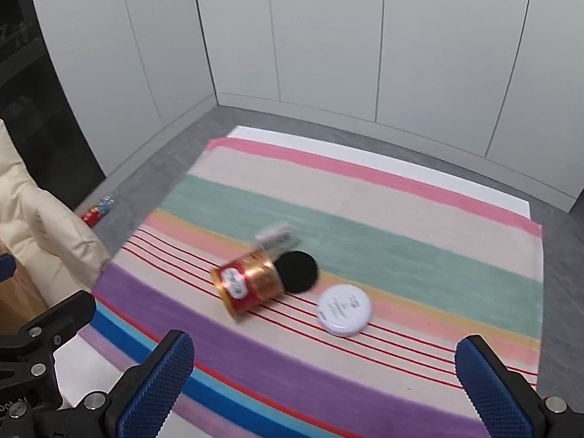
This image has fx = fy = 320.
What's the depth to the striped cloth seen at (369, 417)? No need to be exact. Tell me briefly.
26cm from the camera.

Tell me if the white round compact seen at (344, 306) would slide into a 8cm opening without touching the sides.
Yes

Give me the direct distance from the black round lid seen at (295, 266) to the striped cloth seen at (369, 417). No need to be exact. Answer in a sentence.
My estimate is 19cm.

